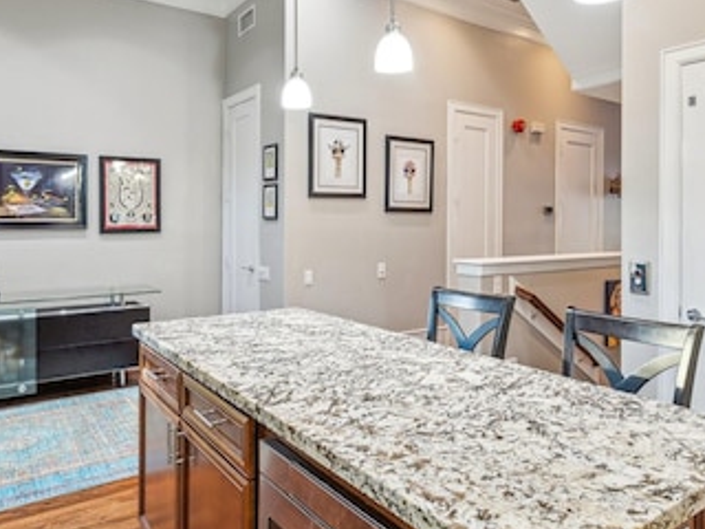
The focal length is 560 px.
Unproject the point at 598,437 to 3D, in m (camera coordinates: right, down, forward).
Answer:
(0.52, 0.36, 1.24)

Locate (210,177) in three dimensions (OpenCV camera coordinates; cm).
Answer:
(-138, -87, 530)

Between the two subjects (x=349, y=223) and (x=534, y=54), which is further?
(x=534, y=54)

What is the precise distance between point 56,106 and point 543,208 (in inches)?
192

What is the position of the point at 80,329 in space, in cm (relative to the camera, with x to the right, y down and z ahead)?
(-211, 48, 432)

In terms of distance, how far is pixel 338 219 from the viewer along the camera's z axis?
4.60m

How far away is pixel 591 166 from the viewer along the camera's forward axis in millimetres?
6598

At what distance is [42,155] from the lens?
4.45 metres

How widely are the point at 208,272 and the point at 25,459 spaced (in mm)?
2394

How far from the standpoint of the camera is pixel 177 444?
1.92m

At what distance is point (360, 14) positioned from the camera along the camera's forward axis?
15.0 feet

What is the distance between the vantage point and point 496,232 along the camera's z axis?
5.64 metres

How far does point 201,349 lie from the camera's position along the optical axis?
193cm

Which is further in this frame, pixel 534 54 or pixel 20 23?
pixel 534 54

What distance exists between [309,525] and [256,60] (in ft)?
13.8

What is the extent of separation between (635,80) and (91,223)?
4226 mm

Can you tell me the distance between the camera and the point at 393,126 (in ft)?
15.8

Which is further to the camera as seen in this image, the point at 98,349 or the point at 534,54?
the point at 534,54

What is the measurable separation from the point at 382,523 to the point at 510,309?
1.35 m

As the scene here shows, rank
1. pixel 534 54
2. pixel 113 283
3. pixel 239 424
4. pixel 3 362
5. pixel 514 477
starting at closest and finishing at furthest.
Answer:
pixel 514 477
pixel 239 424
pixel 3 362
pixel 113 283
pixel 534 54

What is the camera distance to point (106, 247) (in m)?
4.82

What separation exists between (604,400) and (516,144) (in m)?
4.71

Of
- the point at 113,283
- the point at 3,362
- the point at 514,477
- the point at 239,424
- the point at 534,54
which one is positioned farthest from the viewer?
the point at 534,54
